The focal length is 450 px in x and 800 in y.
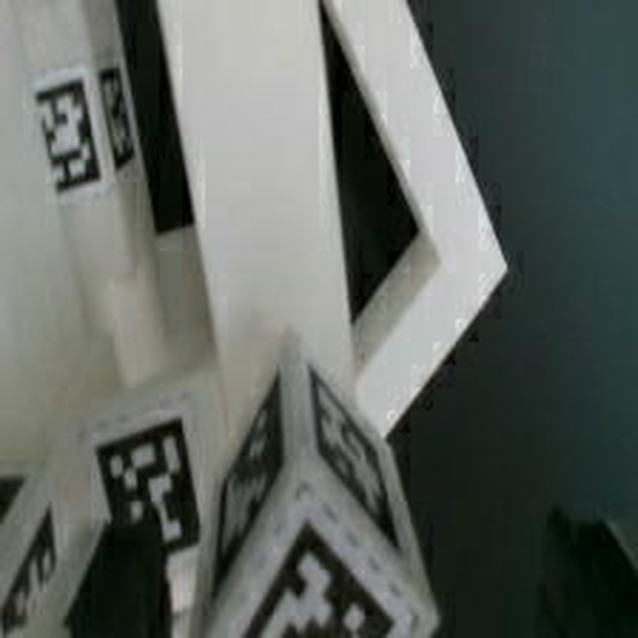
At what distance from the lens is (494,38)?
0.629 feet

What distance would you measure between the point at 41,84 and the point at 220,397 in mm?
102

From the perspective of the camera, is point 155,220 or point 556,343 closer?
point 155,220

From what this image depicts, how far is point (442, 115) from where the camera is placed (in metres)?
0.17

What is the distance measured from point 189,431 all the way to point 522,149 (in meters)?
0.16

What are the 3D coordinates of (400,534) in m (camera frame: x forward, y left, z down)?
(0.081, -0.014, 0.022)

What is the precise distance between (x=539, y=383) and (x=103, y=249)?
19.9cm

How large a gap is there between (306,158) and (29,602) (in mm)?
83

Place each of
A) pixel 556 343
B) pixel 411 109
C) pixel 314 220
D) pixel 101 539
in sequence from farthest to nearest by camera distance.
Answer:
pixel 556 343 > pixel 411 109 > pixel 314 220 > pixel 101 539

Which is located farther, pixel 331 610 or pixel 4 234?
pixel 4 234

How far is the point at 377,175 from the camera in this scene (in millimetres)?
197

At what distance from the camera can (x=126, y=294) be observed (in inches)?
6.84

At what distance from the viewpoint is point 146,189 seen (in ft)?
0.61

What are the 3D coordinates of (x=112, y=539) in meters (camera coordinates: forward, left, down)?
(0.073, 0.034, 0.020)

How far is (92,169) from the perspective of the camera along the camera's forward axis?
16.1 centimetres

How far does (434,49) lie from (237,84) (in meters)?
0.12

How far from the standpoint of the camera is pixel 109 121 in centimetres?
16.3

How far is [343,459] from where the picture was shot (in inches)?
3.19

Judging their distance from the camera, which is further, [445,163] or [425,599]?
[445,163]

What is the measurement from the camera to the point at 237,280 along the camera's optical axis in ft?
0.33

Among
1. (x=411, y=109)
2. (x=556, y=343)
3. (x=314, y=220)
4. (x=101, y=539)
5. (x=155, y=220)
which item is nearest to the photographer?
(x=101, y=539)

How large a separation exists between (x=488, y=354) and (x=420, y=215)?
7.0 cm

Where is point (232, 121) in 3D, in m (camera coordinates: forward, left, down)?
(0.095, 0.019, -0.023)
